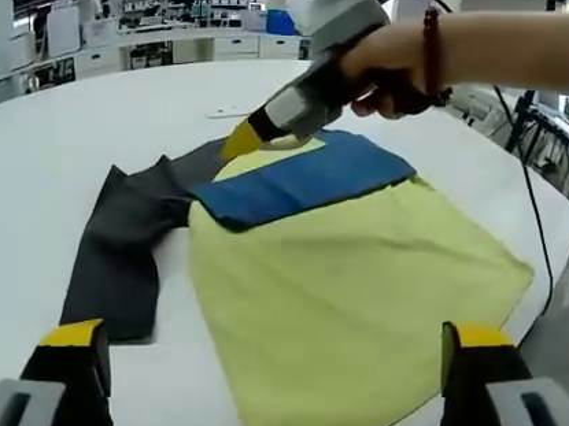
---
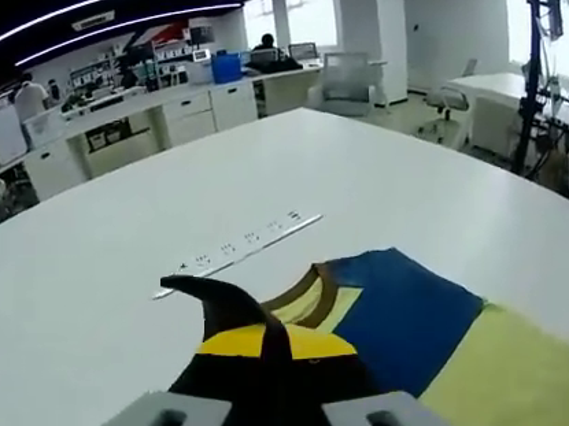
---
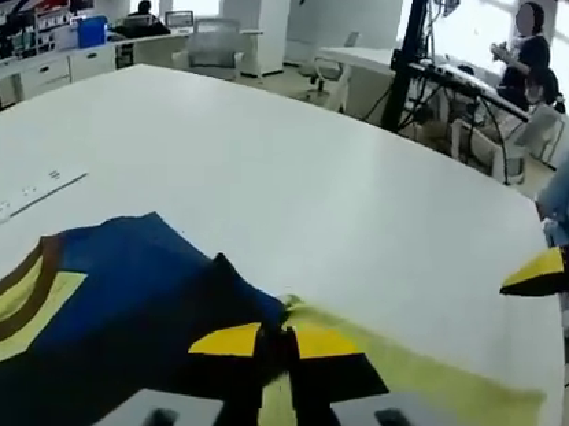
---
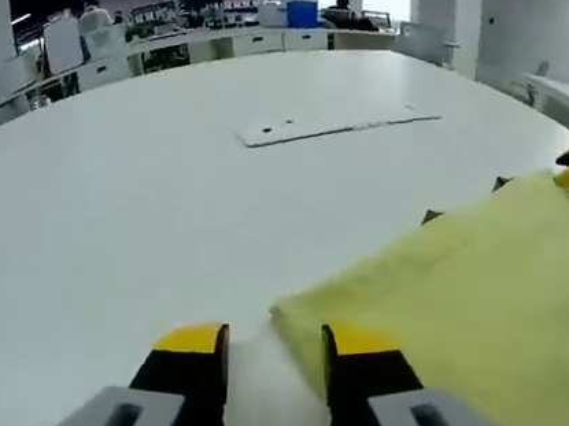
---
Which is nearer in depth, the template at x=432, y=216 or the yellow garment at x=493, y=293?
yellow garment
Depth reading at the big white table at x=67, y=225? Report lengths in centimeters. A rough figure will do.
19
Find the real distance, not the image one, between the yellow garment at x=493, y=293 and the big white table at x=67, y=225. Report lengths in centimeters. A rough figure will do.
31
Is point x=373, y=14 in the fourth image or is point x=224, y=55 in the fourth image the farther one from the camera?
point x=373, y=14 in the fourth image
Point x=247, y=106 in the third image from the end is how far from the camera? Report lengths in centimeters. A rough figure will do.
239
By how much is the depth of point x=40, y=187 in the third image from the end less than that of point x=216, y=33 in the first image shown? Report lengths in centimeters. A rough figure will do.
67
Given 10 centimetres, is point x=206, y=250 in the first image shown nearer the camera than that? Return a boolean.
false
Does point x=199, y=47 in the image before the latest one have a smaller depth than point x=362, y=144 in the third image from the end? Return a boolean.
false
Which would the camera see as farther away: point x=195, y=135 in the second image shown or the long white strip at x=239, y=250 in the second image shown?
point x=195, y=135 in the second image shown
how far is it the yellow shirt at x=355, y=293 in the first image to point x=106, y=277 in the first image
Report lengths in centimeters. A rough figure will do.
22
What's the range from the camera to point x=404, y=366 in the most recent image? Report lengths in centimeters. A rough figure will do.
8
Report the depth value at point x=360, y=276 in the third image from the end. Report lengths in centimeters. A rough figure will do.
35
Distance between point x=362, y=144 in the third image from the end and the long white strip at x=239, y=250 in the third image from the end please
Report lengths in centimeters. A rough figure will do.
47
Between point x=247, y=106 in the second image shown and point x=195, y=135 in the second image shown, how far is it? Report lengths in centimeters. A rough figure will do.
53
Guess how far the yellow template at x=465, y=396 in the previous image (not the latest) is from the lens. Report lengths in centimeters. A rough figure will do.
14
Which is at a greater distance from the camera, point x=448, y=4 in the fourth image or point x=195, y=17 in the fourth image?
point x=195, y=17 in the fourth image
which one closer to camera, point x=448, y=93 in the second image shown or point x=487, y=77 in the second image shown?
point x=487, y=77 in the second image shown
